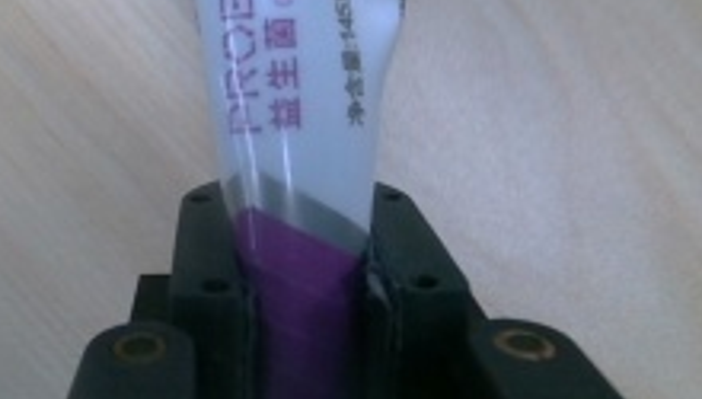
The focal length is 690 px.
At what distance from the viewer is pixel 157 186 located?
0.124 m

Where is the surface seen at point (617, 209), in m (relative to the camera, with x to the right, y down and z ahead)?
(0.046, 0.002, 0.133)

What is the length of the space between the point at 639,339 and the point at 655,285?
10 mm

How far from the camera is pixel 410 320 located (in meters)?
0.079

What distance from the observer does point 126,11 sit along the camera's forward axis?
12.2 centimetres

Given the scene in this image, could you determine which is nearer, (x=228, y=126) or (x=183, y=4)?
(x=228, y=126)

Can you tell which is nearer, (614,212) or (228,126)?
(228,126)

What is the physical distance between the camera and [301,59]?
7.6 cm

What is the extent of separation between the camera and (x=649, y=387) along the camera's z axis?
13.6 centimetres

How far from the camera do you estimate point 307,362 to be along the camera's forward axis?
84 millimetres

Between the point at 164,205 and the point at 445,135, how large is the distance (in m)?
0.052

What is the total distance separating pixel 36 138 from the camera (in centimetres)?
12.1

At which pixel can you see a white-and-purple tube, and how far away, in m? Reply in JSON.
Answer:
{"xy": [304, 55], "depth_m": 0.076}

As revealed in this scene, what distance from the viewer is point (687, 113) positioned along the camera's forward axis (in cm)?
13.3

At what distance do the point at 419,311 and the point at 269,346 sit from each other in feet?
0.061

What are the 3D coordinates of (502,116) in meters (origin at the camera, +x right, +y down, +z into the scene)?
(0.026, -0.015, 0.130)

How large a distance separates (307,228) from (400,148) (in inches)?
2.03
